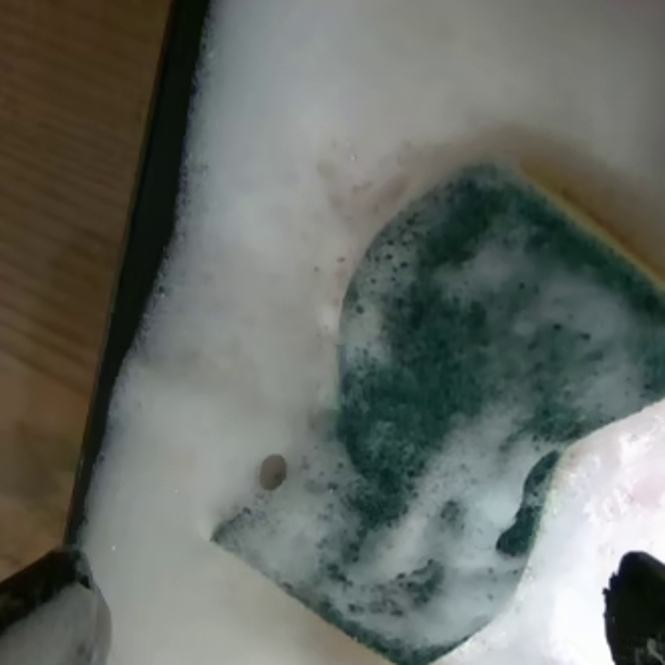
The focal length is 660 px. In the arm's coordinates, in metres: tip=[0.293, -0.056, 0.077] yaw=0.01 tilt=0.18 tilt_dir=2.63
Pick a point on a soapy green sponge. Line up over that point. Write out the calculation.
Soapy green sponge: at (510, 393)
Spot straight below the gripper: (394, 381)
Error right in the picture: about 0.029 m
Error up in the picture: about 0.001 m
Picture right, in the arm's axes = (cos(yaw), sin(yaw)) = (cos(0.01), sin(0.01)) = (1.000, 0.010)
Picture up, in the arm's axes = (-sin(yaw), cos(yaw)) = (-0.010, 1.000)
Move = error right * picture right + error up * picture up = 0.029 * (1.000, 0.010) + 0.001 * (-0.010, 1.000) = (0.029, 0.001) m
New position = tip + move = (0.293, -0.056) + (0.029, 0.001) = (0.322, -0.055) m
Length of the move = sqrt(0.029^2 + 0.001^2) = 0.029 m
Lined up before the move (within 0.02 m)? 0.029 >= 0.02, so no
